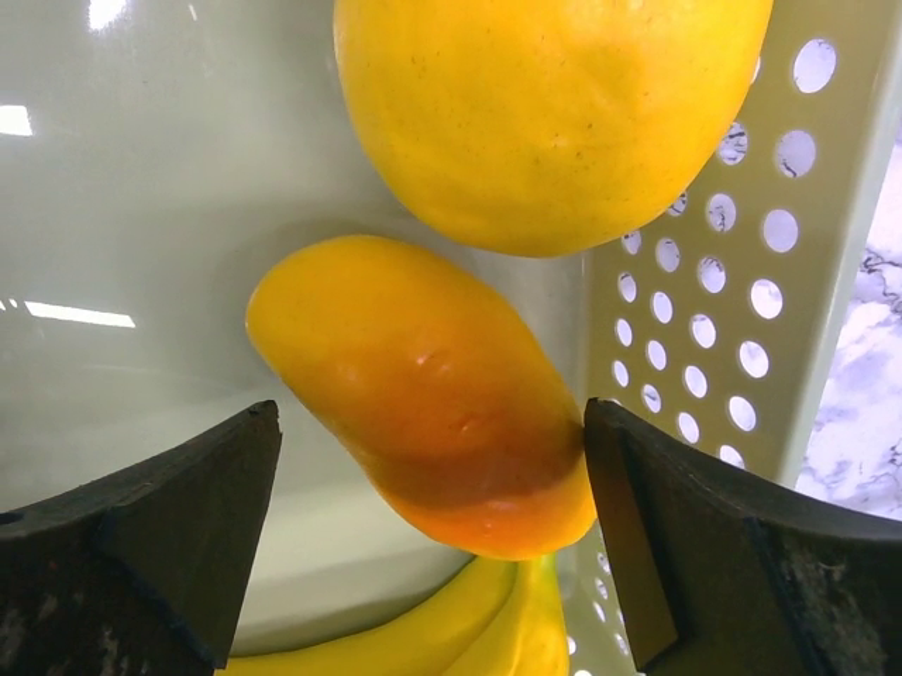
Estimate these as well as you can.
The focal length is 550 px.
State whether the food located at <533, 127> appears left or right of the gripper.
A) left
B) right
B)
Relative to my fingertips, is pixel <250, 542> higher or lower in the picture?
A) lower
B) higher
A)
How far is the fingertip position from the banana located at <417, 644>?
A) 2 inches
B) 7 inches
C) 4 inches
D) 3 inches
C)
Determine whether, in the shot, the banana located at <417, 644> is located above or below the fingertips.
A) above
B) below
B)
